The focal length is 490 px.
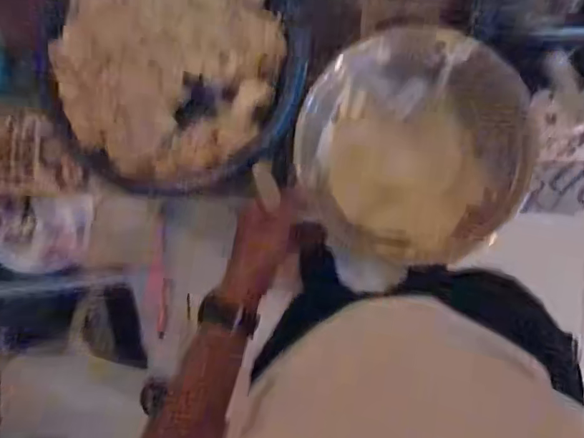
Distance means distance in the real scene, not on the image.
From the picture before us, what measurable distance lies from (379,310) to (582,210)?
0.364 metres

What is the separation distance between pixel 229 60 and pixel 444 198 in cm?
30.3

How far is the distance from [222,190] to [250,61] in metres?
0.151

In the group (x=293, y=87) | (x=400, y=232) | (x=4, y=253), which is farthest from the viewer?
(x=4, y=253)

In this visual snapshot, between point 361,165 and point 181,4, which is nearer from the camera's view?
point 181,4

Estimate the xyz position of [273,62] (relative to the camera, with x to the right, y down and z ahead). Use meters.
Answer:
(-0.021, -0.178, 0.562)

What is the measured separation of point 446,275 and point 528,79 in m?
0.253

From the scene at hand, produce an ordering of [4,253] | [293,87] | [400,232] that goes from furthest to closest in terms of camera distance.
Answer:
[4,253]
[400,232]
[293,87]

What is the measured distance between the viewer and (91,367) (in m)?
1.279

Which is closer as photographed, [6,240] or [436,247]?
[436,247]

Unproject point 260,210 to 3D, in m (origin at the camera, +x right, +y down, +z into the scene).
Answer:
(-0.035, -0.009, 0.553)

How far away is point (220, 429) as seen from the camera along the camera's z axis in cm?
46.8

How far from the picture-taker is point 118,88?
1.871ft

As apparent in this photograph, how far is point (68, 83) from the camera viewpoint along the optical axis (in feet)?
1.933

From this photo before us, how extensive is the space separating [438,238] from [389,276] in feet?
0.245

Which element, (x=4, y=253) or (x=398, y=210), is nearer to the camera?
(x=398, y=210)

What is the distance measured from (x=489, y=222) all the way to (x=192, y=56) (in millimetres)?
393

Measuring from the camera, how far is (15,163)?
0.652 meters

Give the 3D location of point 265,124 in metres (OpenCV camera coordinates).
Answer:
(-0.030, -0.108, 0.563)

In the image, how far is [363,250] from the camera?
614 millimetres

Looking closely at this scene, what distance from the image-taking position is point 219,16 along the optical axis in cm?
56.2

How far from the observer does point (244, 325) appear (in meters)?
0.514

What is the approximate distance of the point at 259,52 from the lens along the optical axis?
22.18 inches
